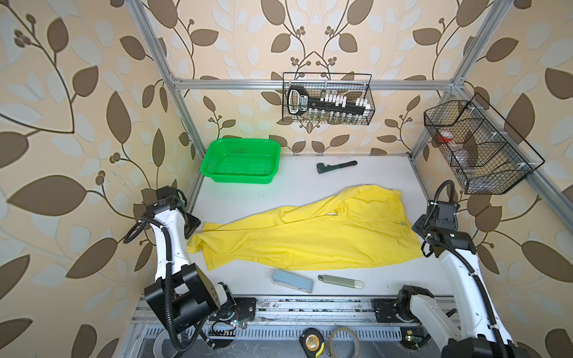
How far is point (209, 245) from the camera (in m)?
0.83
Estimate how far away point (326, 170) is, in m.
1.15
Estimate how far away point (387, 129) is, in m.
1.13
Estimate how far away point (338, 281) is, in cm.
81.1
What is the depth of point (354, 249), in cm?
88.7
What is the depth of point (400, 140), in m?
1.19
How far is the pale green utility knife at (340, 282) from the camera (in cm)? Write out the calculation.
Actual size: about 16.9 cm
Opposite edges: (317, 278), (364, 285)
Size in the image = sqrt((364 - 317)^2 + (285 - 278)^2) = 48 px
Focal length: about 220 px
Depth = focal length * actual size / size in the image = 220 * 16.9 / 48 = 77.5 cm
